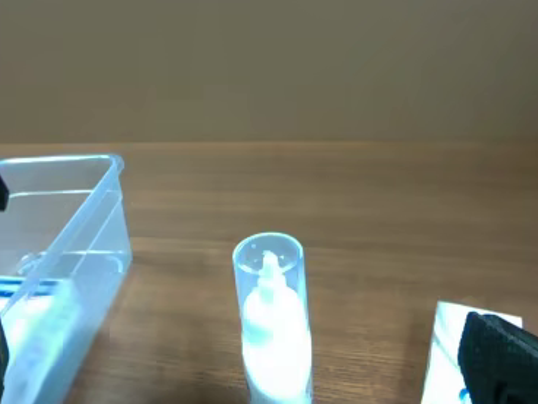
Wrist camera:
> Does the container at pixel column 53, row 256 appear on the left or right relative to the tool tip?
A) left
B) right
A)
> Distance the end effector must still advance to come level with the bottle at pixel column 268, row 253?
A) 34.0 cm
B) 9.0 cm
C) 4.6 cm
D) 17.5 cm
B)
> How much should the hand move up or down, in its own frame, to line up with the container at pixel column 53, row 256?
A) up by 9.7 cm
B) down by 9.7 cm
B)
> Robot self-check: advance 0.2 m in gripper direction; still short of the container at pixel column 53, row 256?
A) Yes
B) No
B)
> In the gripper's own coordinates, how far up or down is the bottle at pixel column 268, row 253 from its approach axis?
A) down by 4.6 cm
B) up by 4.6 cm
A)
